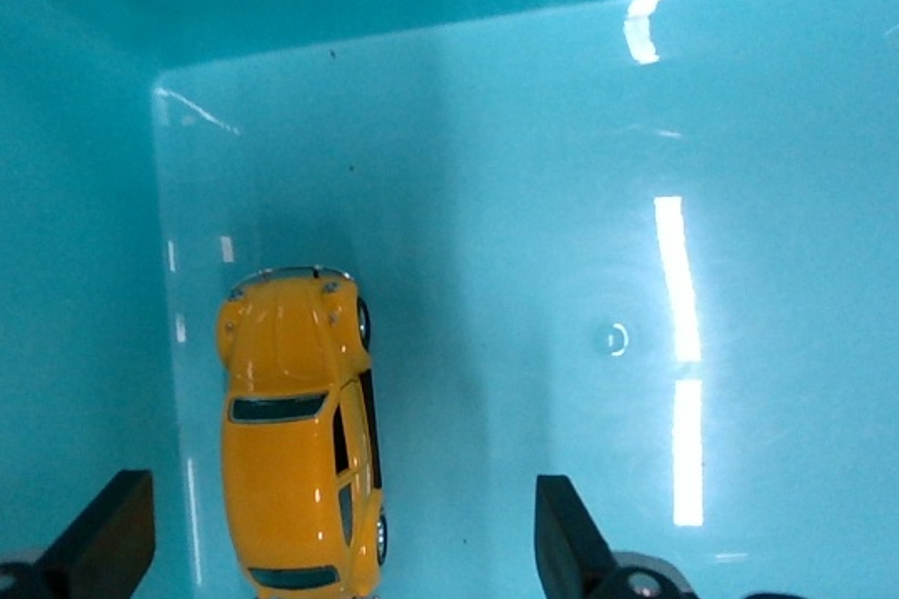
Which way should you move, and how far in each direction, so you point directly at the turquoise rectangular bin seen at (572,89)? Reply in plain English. In the wrist camera view, aligning the jaws with the turquoise rectangular bin takes a move of 69 mm right and 107 mm up.
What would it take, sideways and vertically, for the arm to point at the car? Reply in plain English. For a straight-on approach to the car, shift the end effector 12 mm left and 2 mm up.
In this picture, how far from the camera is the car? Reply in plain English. From the lens, the car is about 170 mm away.
